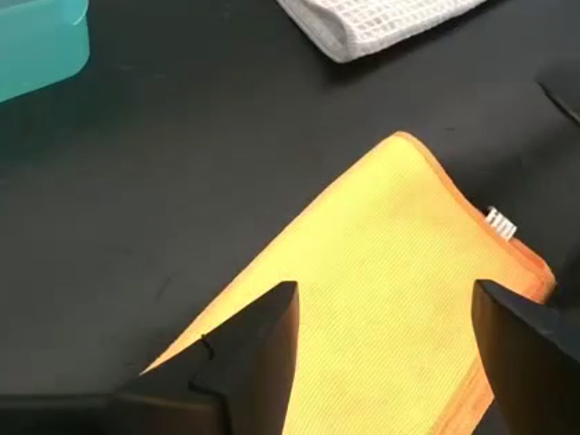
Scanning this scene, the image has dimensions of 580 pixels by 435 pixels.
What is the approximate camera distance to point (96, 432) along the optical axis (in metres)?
0.037

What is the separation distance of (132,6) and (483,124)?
233mm

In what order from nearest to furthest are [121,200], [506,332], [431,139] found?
[506,332] < [121,200] < [431,139]

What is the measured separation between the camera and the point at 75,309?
0.749 feet

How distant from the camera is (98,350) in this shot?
0.226 m

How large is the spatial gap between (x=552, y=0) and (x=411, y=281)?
0.900 ft

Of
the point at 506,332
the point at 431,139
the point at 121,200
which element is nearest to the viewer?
the point at 506,332

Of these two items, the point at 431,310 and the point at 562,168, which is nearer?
the point at 431,310

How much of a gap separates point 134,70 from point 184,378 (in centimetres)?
23.6

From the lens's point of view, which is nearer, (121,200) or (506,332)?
(506,332)

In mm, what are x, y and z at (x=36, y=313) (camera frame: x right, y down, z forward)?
(-117, 45, 225)

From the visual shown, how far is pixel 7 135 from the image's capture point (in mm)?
242

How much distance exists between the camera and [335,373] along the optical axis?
0.240 metres

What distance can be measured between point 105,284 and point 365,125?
172 millimetres

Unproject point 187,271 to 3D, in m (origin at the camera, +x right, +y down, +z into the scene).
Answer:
(-0.052, 0.028, 0.241)

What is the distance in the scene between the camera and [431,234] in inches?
10.64

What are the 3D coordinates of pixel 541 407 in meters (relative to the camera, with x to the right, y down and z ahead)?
(0.043, 0.032, 0.071)

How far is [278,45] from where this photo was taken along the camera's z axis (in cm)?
28.4

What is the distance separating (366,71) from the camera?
292 millimetres

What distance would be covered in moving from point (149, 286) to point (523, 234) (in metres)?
0.234

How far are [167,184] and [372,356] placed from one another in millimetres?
146

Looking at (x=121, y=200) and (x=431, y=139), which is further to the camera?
(x=431, y=139)

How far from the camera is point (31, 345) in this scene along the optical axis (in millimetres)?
222
